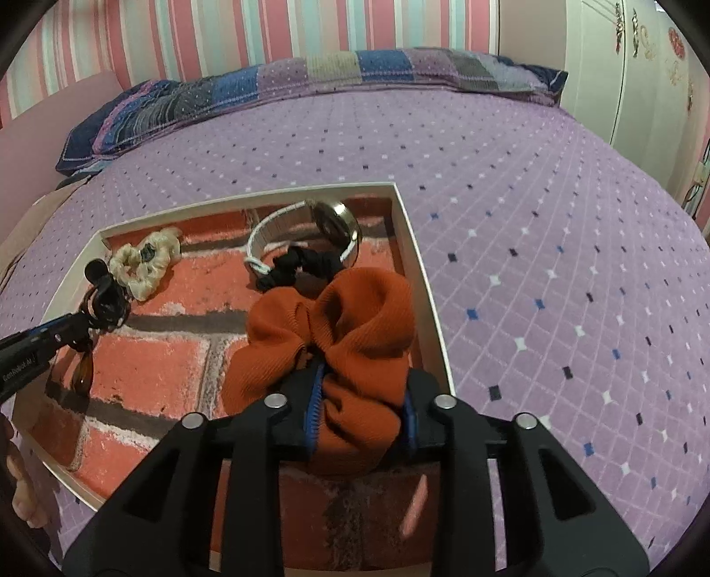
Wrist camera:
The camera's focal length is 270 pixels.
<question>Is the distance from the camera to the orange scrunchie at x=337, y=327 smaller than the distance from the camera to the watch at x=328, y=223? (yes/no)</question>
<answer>Yes.</answer>
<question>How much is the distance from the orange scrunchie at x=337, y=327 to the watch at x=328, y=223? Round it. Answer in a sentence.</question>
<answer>That's roughly 10 centimeters.</answer>
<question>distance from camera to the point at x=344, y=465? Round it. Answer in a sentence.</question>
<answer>It's about 7 centimeters away.</answer>
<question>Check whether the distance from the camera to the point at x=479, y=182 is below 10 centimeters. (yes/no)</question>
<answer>No.</answer>
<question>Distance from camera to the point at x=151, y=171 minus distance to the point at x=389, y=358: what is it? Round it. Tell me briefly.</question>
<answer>Estimated 32 centimeters.</answer>
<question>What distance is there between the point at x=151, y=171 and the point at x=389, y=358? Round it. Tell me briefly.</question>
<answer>About 59 centimeters.</answer>
